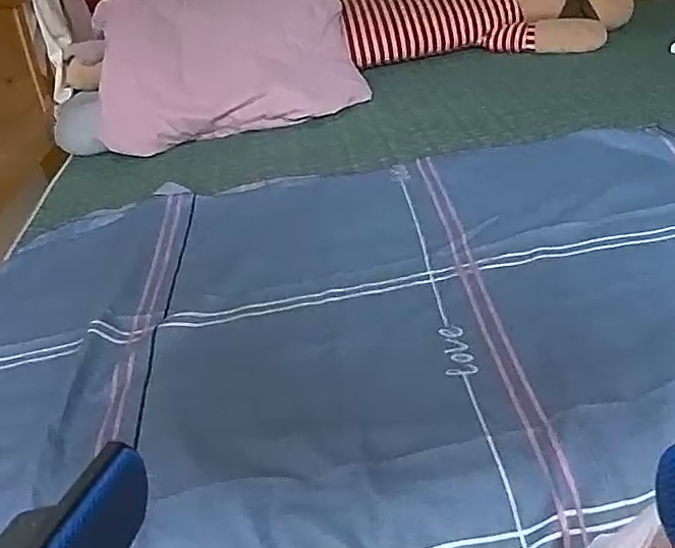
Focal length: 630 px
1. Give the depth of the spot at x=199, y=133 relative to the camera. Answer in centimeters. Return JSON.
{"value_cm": 107.5}
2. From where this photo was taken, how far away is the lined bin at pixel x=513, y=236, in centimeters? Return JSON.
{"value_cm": null}
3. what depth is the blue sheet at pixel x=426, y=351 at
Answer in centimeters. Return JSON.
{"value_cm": 54.2}
